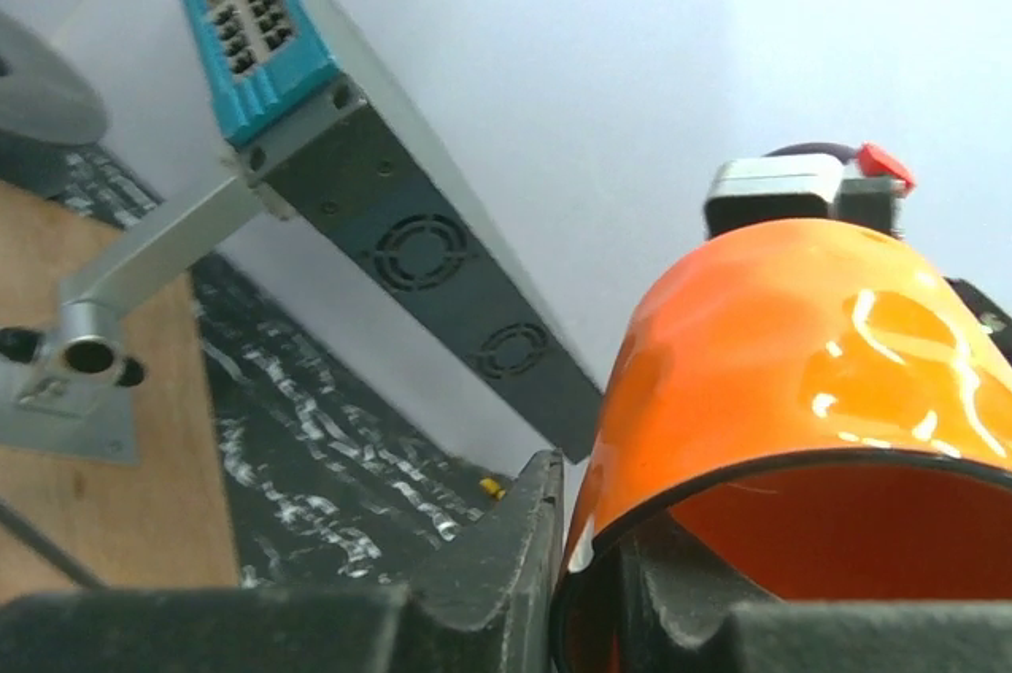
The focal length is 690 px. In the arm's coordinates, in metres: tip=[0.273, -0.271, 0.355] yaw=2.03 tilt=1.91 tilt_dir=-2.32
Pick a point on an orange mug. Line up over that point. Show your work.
Orange mug: pixel (818, 421)
Going straight down, the gripper lands at: (583, 469)
Error right in the image ≈ 0.000 m
Error up in the image ≈ -0.046 m, ignoring height (the point only appears above the landing spot because of the viewpoint)
Image right, in the arm's axes = (cos(yaw), sin(yaw)) = (cos(2.03), sin(2.03)) = (-0.443, 0.896)
Image up, in the arm's axes = (-sin(yaw), cos(yaw)) = (-0.896, -0.443)
Move = error right × image right + error up × image up = 0.000 × (-0.443, 0.896) + (-0.046) × (-0.896, -0.443) = (0.041, 0.020) m
New position = tip + move = (0.273, -0.271) + (0.041, 0.020) = (0.314, -0.251) m
Length of the move = √(0.041² + 0.020²) = 0.046 m
Lined up already (within 0.02 m)? 0.046 ≥ 0.02, so no
